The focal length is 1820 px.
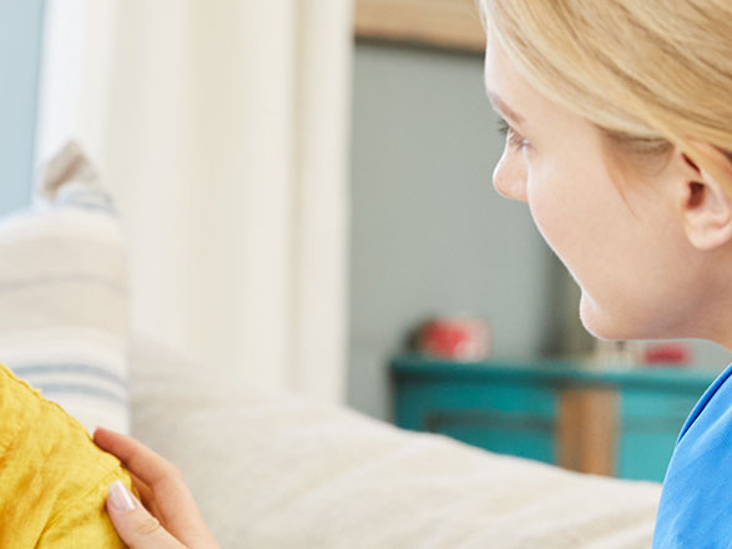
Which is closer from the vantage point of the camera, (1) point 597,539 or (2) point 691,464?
(2) point 691,464

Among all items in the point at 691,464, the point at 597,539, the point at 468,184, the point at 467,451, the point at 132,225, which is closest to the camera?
the point at 691,464

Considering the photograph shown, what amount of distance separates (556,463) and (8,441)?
236 centimetres

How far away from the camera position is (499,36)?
1.06 meters

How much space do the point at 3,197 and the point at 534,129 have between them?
2.17 metres

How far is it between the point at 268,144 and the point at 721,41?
2.31 m

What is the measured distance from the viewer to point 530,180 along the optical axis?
1.07 meters

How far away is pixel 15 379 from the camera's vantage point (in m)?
1.24

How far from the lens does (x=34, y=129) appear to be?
10.3ft

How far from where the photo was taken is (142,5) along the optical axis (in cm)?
309

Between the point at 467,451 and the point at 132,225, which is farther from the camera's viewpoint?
the point at 132,225

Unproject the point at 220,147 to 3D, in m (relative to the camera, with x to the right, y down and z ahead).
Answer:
(-0.26, -0.22, 3.23)

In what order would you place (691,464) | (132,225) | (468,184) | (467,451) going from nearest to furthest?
(691,464), (467,451), (132,225), (468,184)

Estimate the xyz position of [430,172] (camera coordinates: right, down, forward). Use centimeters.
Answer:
(13, -20, 374)

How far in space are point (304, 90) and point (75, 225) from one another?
162 centimetres

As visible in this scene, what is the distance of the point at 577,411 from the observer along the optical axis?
11.0ft

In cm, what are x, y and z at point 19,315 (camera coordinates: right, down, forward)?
(-32, 4, 166)

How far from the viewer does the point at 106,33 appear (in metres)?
2.99

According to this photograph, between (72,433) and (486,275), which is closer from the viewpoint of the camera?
(72,433)

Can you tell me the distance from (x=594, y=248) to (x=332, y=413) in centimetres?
81

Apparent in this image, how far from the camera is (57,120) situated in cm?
300

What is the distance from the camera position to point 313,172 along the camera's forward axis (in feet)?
10.8

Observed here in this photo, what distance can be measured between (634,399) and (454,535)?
1.94m
